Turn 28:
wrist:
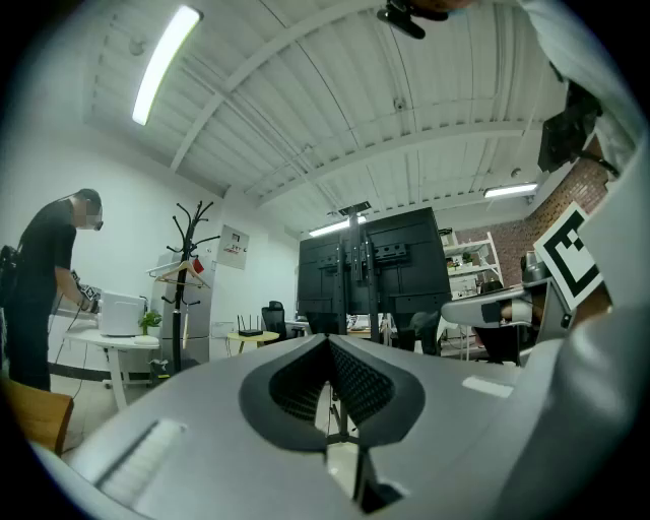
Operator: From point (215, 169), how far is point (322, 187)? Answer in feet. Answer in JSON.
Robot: {"result_ft": 5.6}
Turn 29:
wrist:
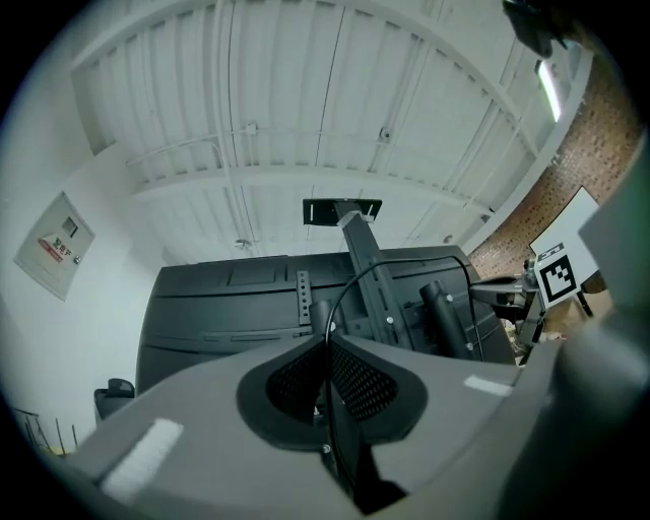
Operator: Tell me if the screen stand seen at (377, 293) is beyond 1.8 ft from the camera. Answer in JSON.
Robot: {"result": false}
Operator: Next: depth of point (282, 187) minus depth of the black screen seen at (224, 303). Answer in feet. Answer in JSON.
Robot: {"result_ft": 3.8}
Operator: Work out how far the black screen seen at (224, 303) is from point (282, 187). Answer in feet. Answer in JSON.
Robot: {"result_ft": 4.7}
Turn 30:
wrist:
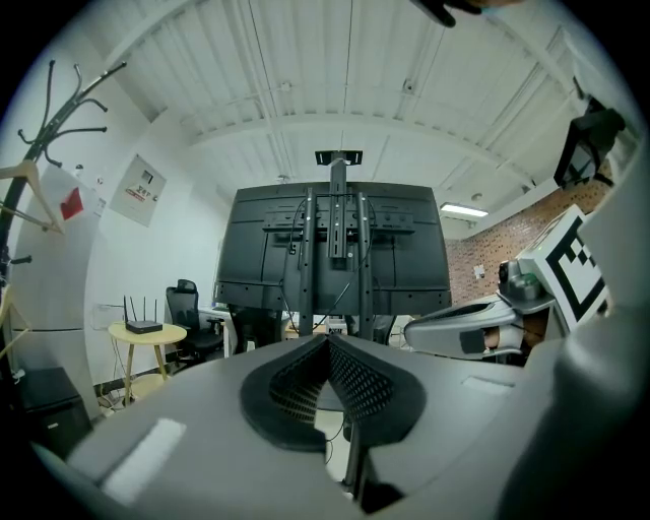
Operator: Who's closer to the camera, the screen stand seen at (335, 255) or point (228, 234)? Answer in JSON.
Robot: {"result": "screen stand seen at (335, 255)"}
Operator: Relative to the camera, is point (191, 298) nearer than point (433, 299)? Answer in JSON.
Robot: {"result": false}
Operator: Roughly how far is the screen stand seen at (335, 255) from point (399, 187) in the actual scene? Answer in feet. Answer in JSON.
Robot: {"result_ft": 1.8}
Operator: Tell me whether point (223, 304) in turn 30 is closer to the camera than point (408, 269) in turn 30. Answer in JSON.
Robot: {"result": false}
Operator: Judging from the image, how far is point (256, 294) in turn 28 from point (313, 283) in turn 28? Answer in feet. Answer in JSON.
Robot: {"result_ft": 4.9}
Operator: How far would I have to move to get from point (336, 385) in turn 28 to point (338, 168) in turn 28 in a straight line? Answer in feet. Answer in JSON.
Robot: {"result_ft": 7.1}
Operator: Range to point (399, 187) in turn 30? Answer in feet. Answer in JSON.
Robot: {"result_ft": 2.4}
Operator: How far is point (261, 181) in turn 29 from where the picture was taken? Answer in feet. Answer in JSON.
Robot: {"result_ft": 3.9}
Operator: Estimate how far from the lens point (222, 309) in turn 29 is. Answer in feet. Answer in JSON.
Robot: {"result_ft": 1.0}
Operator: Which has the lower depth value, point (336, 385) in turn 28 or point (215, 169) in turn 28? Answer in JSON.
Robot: {"result": "point (336, 385) in turn 28"}
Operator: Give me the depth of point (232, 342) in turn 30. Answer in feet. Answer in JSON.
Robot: {"result_ft": 3.7}
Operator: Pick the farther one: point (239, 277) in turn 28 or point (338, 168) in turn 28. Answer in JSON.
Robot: {"result": "point (239, 277) in turn 28"}
